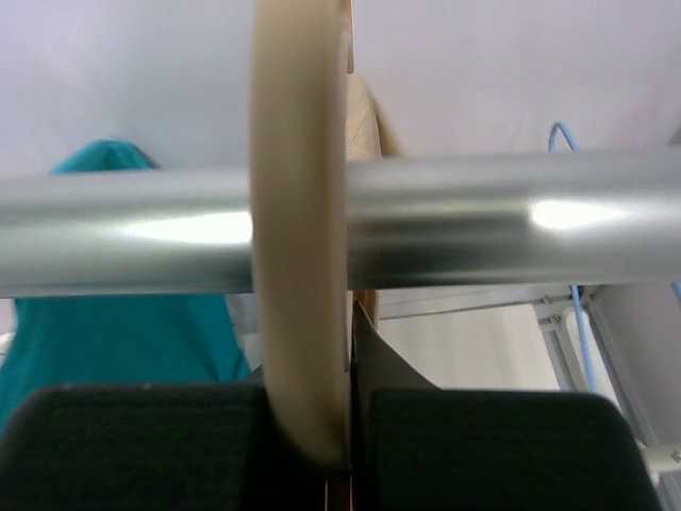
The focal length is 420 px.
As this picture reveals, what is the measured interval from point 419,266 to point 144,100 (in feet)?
0.97

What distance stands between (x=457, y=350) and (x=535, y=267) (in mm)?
517

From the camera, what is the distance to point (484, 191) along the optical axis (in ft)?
0.20

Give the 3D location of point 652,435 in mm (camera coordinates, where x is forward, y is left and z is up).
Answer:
(472, -353, -204)

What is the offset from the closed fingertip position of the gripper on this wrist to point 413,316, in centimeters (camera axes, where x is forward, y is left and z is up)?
(43.4, -9.6, -6.5)

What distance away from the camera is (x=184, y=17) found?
9.63 inches

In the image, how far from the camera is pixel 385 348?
0.325ft

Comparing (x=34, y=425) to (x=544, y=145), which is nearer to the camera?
(x=34, y=425)

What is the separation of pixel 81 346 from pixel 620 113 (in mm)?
426

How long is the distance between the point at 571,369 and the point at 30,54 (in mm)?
612

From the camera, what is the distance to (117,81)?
27.5cm

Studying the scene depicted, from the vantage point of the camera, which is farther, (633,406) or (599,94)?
(633,406)

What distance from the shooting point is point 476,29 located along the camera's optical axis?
265mm

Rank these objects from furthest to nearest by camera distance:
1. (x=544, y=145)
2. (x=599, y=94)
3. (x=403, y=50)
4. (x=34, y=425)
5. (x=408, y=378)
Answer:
1. (x=544, y=145)
2. (x=599, y=94)
3. (x=403, y=50)
4. (x=408, y=378)
5. (x=34, y=425)

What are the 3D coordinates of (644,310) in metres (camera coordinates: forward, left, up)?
(0.483, -0.351, -0.061)

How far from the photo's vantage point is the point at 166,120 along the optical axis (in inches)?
11.99

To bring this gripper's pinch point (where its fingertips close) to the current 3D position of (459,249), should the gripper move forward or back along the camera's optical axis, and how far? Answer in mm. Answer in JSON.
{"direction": "back", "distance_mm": 89}

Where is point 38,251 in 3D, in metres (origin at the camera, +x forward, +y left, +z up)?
(0.062, 0.046, 0.001)

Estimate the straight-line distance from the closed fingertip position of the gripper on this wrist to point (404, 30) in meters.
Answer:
0.20

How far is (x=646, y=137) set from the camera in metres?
0.36

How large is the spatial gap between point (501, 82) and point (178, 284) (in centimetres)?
30.5

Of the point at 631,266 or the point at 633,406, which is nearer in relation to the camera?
the point at 631,266

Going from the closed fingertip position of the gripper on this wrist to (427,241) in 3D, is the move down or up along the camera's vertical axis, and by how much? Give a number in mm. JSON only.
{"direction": "up", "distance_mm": 19}

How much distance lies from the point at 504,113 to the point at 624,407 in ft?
1.30

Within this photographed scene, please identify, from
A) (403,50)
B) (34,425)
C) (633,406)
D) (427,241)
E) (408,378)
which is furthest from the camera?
(633,406)

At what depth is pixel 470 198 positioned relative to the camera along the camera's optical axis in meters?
0.06

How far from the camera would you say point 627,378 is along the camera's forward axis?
0.51 m
